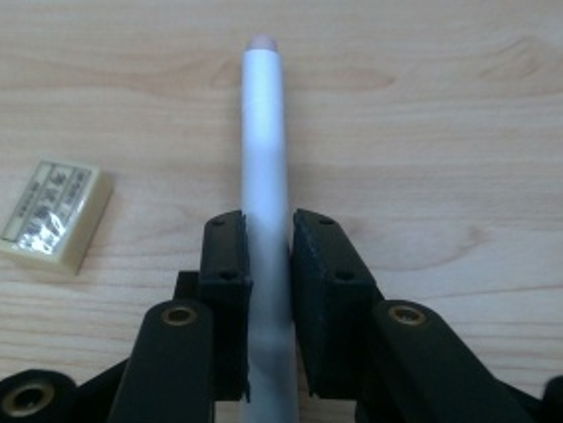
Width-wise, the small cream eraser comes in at 0.024 m.
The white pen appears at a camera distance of 0.117 m.
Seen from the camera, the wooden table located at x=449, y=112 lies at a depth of 0.141 m.
